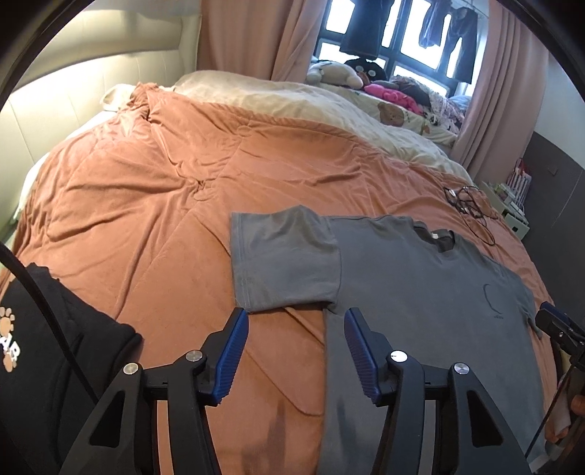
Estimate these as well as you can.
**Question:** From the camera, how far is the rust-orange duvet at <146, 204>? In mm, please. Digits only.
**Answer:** 366

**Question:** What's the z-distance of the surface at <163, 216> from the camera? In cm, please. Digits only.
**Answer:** 34.9

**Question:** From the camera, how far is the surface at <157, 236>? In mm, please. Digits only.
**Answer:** 316

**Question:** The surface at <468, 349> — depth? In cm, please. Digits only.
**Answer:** 25.6

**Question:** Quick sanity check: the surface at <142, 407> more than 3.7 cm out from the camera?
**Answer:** yes

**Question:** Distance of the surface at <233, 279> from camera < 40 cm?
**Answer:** yes

